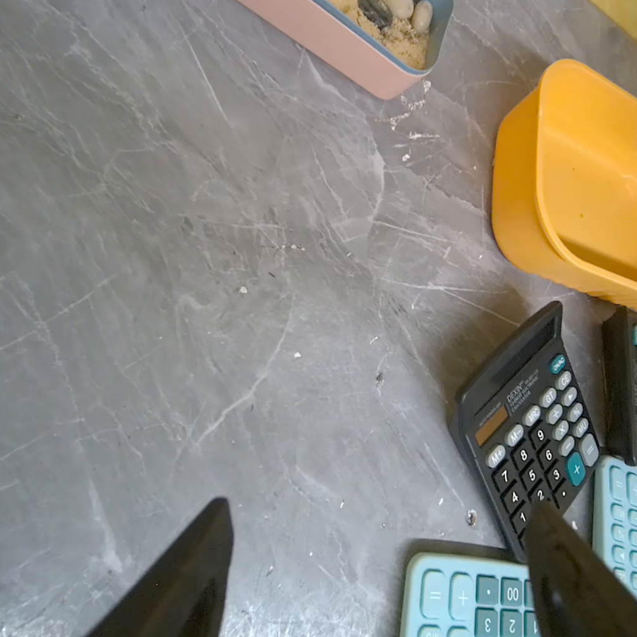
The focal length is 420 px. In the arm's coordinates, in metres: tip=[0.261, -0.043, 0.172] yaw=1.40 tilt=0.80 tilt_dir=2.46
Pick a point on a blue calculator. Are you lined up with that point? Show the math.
Blue calculator: at (467, 630)
Where the gripper would land, going straight down: (241, 436)
Error right in the image ~ 0.141 m
Error up in the image ~ -0.116 m
Image right, in the arm's axes = (cos(yaw), sin(yaw)) = (cos(1.40), sin(1.40)) = (0.170, 0.985)
Image up, in the arm's axes = (-sin(yaw), cos(yaw)) = (-0.985, 0.170)
Move = error right * image right + error up * image up = 0.141 * (0.170, 0.985) + (-0.116) * (-0.985, 0.170) = (0.138, 0.119) m
Goal = tip + move = (0.261, -0.043) + (0.138, 0.119) = (0.399, 0.076) m
Distance to move = sqrt(0.138**2 + 0.119**2) = 0.182 m
Lined up (within 0.02 m)? 0.182 >= 0.02, so no
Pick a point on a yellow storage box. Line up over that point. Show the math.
Yellow storage box: at (606, 194)
Where the gripper would land, going straight down: (241, 436)
Error right in the image ~ 0.346 m
Error up in the image ~ 0.200 m
Image right, in the arm's axes = (cos(yaw), sin(yaw)) = (cos(1.40), sin(1.40)) = (0.170, 0.985)
Image up, in the arm's axes = (-sin(yaw), cos(yaw)) = (-0.985, 0.170)
Move = error right * image right + error up * image up = 0.346 * (0.170, 0.985) + 0.200 * (-0.985, 0.170) = (-0.138, 0.375) m
Goal = tip + move = (0.261, -0.043) + (-0.138, 0.375) = (0.123, 0.332) m
Distance to move = sqrt((-0.138)**2 + 0.375**2) = 0.400 m
Lined up before moving (within 0.02 m)? 0.400 >= 0.02, so no
